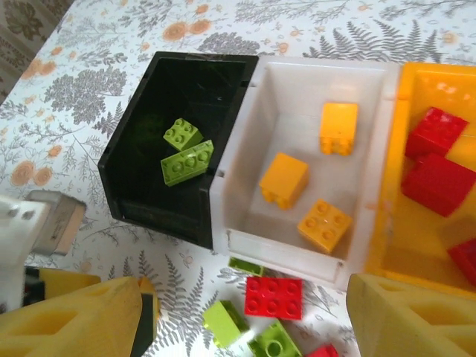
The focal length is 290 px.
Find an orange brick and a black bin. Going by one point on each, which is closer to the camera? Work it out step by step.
Orange brick: pixel (285, 180), depth ~ 26.4 cm
Black bin: pixel (194, 87), depth ~ 33.8 cm
Compare the depths: 26.4 < 33.8
Closer: orange brick
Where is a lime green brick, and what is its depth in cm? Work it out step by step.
Location: (184, 135)
Edge pixels: (173, 147), (193, 125)
Size in the image = sqrt((193 - 173)**2 + (147 - 125)**2) = 30 px
Actual size ~ 3.3 cm
Distance from the camera = focal length * actual size / size in the image = 290 * 3.3 / 30 = 31.9 cm
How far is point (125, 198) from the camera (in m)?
0.30
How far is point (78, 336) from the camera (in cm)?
6.0
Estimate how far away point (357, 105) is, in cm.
27.4
